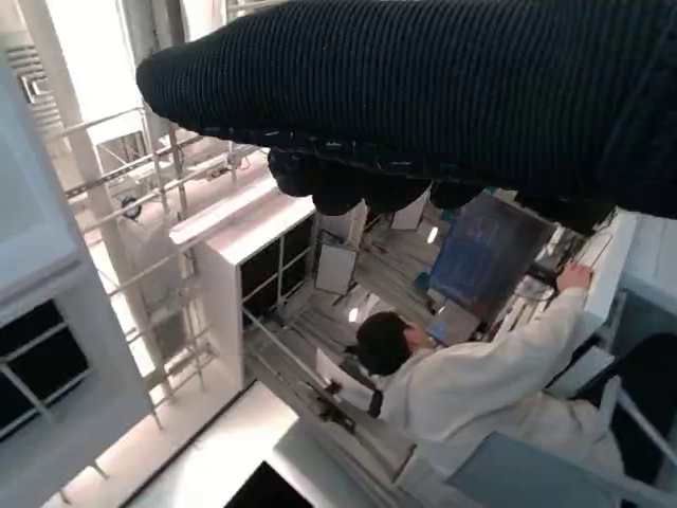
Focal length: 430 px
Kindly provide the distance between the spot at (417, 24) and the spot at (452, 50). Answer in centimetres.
0.7
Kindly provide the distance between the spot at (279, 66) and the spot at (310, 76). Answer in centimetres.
0.6
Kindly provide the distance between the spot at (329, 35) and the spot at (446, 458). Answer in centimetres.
121.2
